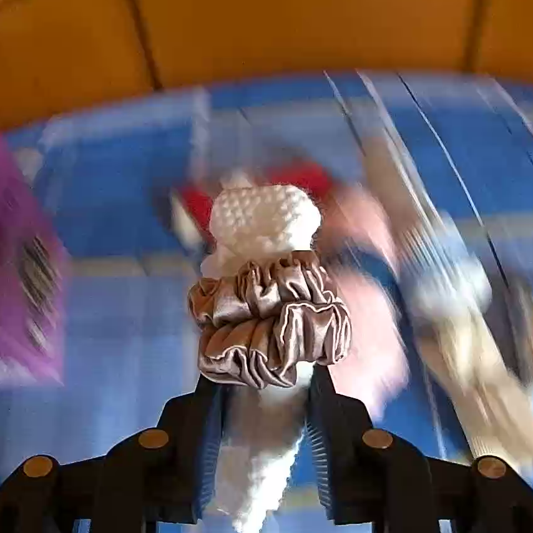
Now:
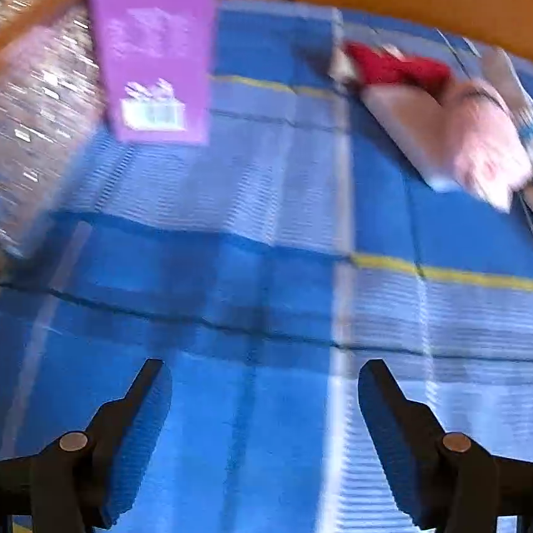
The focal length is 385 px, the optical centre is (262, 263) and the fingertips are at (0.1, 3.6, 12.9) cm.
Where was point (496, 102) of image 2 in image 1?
[366, 254]
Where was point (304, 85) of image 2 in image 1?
[154, 252]
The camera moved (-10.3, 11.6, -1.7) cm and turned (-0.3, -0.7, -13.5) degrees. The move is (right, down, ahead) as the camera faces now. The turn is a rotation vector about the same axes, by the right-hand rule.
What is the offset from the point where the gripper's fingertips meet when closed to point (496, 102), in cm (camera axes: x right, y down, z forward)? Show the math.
Match in image 1: (366, 254)
Lens distortion: too large to triangulate
Depth by eye ~ 20.4 cm
Right of the camera ~ 15.5 cm
Down from the camera ~ -10.7 cm
Offset = (right, down, depth) - fingertips = (15.5, -10.7, 20.4) - (0.1, 3.6, 12.9) = (15.4, -14.3, 7.5) cm
Would closing now pinch that exact spot? no
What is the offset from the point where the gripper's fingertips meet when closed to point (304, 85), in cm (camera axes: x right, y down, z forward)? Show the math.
Match in image 1: (154, 252)
Lens distortion: too large to triangulate
Depth by eye ~ 27.7 cm
Right of the camera ~ 3.3 cm
Down from the camera ~ -13.9 cm
Offset = (right, down, depth) - fingertips = (3.3, -13.9, 27.7) - (0.1, 3.6, 12.9) = (3.2, -17.5, 14.8) cm
Would closing now pinch that exact spot? no
